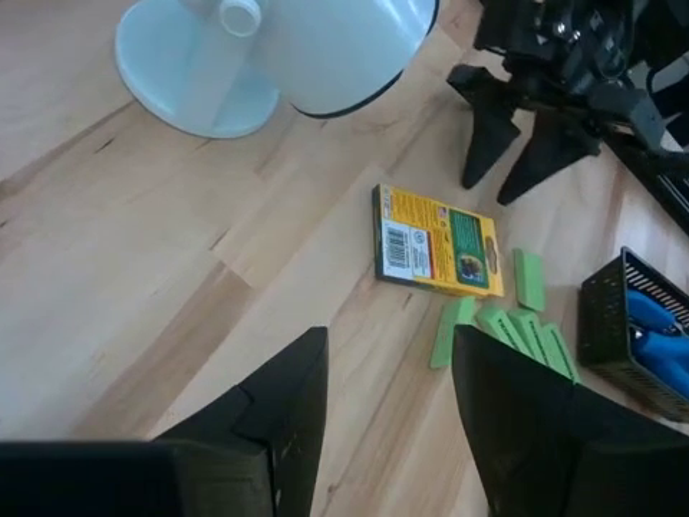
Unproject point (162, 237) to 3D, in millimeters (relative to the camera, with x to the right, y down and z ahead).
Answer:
(-99, -11, 257)

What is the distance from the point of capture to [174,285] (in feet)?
0.821

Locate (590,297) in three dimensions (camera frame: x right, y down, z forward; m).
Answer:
(0.224, 0.036, 0.416)

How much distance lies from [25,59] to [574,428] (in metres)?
0.310

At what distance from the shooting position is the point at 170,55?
28.3 cm

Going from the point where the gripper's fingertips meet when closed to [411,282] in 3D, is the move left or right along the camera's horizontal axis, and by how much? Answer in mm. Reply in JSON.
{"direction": "right", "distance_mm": 35}

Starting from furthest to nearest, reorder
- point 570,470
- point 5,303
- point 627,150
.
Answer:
point 627,150
point 5,303
point 570,470

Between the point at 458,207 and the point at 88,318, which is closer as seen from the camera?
the point at 88,318

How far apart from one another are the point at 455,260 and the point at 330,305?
4.44 inches

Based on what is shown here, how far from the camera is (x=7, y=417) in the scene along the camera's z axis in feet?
0.641

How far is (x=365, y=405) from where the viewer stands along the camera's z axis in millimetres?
281

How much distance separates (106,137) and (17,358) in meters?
0.126

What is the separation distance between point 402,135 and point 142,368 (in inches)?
10.56

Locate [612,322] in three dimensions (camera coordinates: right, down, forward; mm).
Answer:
(221, 53, 377)

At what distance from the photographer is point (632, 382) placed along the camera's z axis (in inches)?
15.08

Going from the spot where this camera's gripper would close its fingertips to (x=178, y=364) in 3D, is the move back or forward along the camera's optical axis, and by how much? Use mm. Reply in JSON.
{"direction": "forward", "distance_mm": 128}

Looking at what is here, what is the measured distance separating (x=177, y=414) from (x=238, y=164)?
154 millimetres

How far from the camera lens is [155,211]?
26.0 cm

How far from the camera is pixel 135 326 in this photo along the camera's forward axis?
23.3 centimetres

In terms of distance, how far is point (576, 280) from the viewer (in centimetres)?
44.1

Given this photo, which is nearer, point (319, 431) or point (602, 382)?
point (319, 431)

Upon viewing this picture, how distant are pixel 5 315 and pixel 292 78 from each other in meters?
0.176

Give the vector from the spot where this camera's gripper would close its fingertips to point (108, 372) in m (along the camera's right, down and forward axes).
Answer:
(-0.124, 0.034, 0.111)

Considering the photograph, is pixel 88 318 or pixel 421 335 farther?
pixel 421 335

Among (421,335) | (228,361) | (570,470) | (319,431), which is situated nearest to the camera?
(570,470)

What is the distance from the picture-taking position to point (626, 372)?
36.9 centimetres

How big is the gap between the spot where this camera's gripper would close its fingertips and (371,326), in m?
0.197
